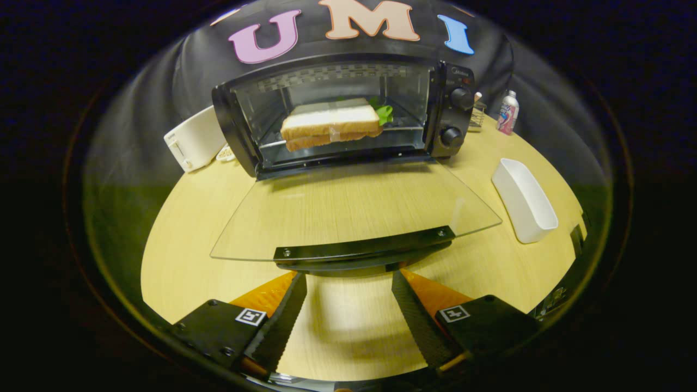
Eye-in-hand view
Input: Work out how far the black toaster oven at 349,117 is from the camera's viewpoint. Report lengths in m. Digits only.
Output: 0.179
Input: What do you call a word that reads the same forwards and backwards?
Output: It is called a palindrome.
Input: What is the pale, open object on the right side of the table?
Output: It is a long white tray or bin.
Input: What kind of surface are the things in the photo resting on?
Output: They are on a light, wood-coloured tabletop.
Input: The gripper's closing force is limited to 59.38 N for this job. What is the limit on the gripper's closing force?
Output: The closing force is limited to 59.38 N.
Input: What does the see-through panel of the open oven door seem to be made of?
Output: Clear glass
